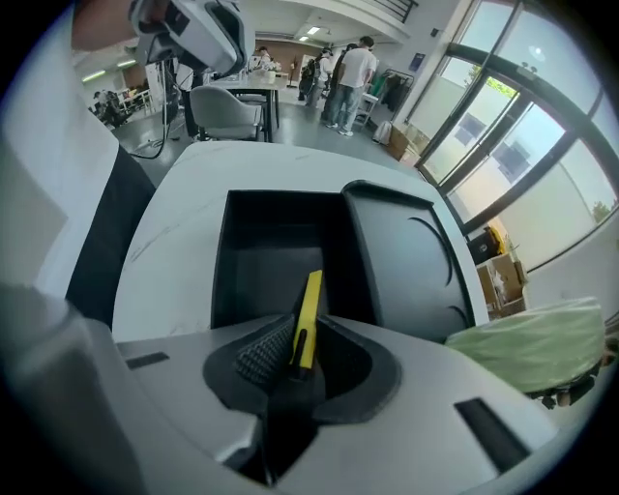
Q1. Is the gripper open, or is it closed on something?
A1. The gripper is closed on a yellow and black object.

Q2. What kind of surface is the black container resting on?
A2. A white tabletop

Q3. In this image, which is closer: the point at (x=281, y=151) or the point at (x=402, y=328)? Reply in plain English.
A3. Checking the point at (x=281, y=151) against the point at (x=402, y=328), the one with less depth is the point at (x=402, y=328).

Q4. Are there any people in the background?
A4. Yes, several people

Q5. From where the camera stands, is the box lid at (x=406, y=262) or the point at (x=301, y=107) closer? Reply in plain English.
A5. Checking the box lid at (x=406, y=262) against the point at (x=301, y=107), the one with less depth is the box lid at (x=406, y=262).

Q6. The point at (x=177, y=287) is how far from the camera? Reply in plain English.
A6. The point at (x=177, y=287) has a depth from the camera of 12.2 centimetres.

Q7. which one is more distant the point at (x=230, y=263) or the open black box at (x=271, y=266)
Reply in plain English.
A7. Between the point at (x=230, y=263) and the open black box at (x=271, y=266), the greater distance from the camera belongs to the open black box at (x=271, y=266).

